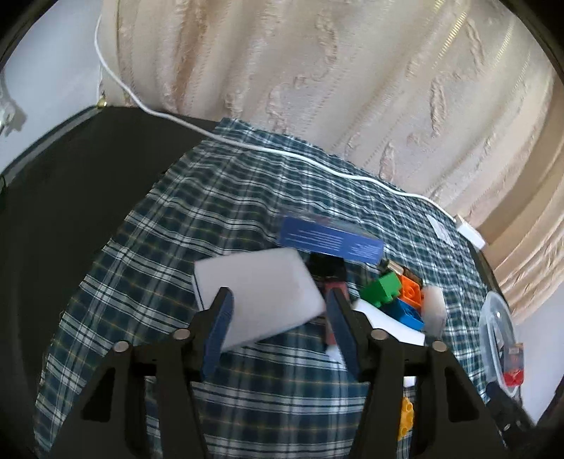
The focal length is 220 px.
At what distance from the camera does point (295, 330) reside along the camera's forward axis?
16.0 centimetres

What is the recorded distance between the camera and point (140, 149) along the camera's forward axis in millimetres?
243

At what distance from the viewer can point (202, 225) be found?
0.198 m

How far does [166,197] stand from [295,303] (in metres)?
0.164

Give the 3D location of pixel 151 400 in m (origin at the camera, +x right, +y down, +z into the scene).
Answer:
(-0.081, 0.104, 0.090)

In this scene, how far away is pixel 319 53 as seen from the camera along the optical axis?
260mm

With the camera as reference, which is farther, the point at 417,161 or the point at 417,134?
the point at 417,161

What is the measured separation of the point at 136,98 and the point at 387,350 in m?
0.530

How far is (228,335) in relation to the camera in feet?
0.375

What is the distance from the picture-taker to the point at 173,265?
162 millimetres

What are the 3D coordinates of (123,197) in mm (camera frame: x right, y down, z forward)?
(-162, -40, 182)

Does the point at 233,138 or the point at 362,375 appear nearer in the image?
the point at 362,375

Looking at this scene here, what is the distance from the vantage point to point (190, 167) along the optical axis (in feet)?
0.803

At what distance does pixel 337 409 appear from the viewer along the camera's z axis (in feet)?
0.396

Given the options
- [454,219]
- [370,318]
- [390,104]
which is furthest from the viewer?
[454,219]

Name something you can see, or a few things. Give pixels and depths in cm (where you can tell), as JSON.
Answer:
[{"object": "white sponge", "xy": [257, 286], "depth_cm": 14.1}, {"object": "cream curtain", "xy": [317, 78], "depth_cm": 29.5}, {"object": "white cable", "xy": [247, 145]}, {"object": "blue box", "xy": [331, 240], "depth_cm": 18.1}, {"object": "plaid cloth", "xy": [226, 219], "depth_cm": 21.6}, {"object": "dark table", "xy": [63, 184]}]

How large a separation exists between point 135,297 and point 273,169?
24.8 cm

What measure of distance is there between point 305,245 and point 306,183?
15.7cm
